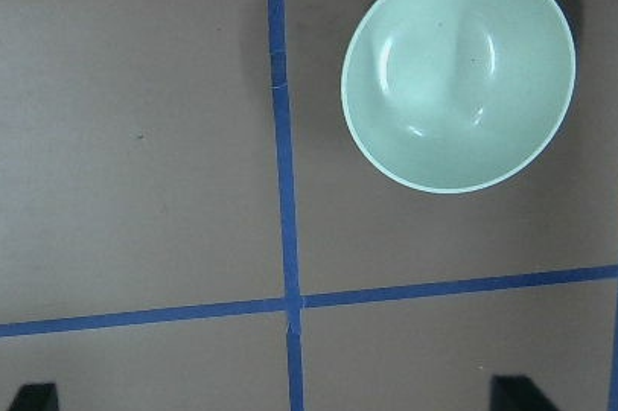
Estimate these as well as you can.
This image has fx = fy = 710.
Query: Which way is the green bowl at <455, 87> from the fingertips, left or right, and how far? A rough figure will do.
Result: From here, 0.14 m to the right.
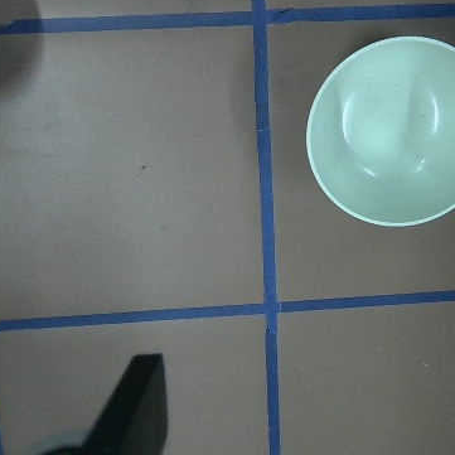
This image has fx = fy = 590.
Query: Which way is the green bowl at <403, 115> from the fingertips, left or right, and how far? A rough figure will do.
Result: From here, 0.07 m to the right.
